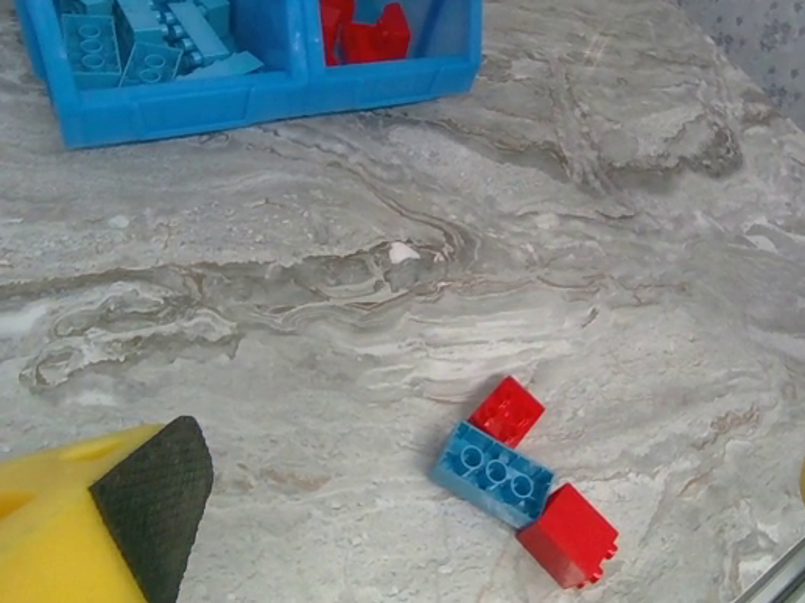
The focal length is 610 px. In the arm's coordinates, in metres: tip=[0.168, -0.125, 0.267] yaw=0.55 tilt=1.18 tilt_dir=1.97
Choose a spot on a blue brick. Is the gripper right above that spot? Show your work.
Blue brick: at (492, 472)
Where the gripper would land: below the image
Gap right in the image: about 0.083 m
Gap up in the image: about 0.088 m
Image right, in the arm's axes = (cos(yaw), sin(yaw)) = (cos(0.55), sin(0.55)) = (0.853, 0.523)
Image up, in the arm's axes = (-sin(yaw), cos(yaw)) = (-0.523, 0.853)
Move = gap right * image right + gap up * image up = 0.083 * (0.853, 0.523) + 0.088 * (-0.523, 0.853) = (0.025, 0.118) m
New position = tip + move = (0.168, -0.125) + (0.025, 0.118) = (0.193, -0.007) m
Length of the move = sqrt(0.025^2 + 0.118^2) = 0.121 m
Lined up (within 0.02 m)? 0.121 >= 0.02, so no
